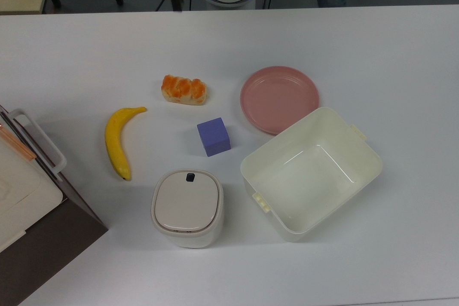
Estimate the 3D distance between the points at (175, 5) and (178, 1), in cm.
0.8
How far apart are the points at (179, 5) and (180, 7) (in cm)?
0.5
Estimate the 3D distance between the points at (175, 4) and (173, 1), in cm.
0.7
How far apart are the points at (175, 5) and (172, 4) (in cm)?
0.5
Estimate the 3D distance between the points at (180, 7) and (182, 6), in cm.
0.5
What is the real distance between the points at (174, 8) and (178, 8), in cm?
0.7
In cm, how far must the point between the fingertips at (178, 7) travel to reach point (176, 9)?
0.8
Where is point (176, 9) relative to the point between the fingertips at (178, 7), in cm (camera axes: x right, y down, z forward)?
-0.1, 0.6, -0.5
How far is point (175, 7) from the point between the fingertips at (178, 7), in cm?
1.1
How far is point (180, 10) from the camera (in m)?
0.633
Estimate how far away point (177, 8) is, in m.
0.630
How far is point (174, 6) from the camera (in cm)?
62.7
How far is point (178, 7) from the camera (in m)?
0.628
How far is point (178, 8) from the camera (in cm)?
63.0
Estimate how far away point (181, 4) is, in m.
0.629
